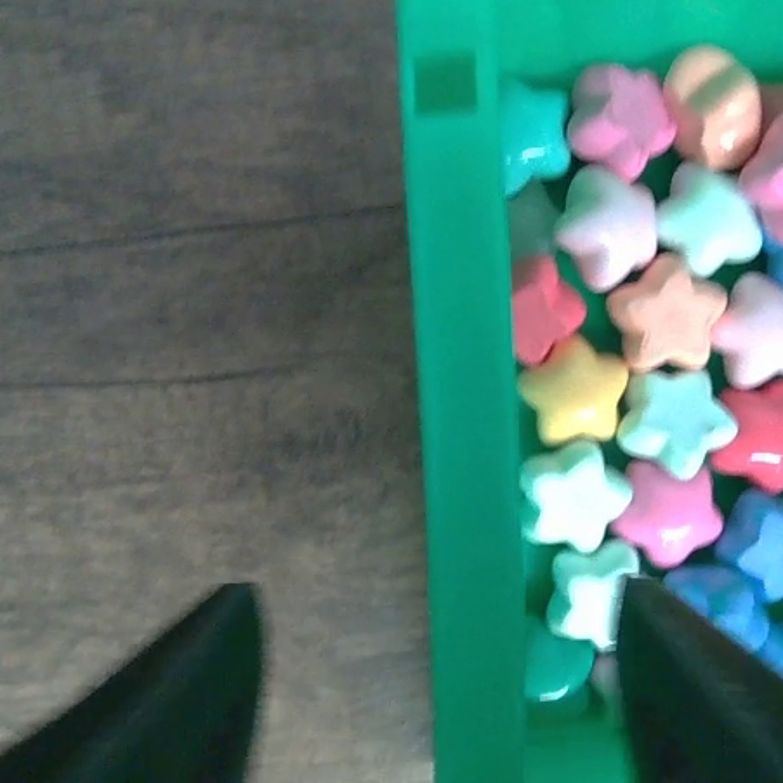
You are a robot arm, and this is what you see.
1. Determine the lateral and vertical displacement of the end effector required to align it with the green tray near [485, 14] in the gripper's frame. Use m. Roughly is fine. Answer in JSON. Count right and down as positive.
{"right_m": 0.00, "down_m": -0.08}
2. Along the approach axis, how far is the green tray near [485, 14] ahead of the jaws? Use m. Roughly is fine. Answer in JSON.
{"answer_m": 0.01}
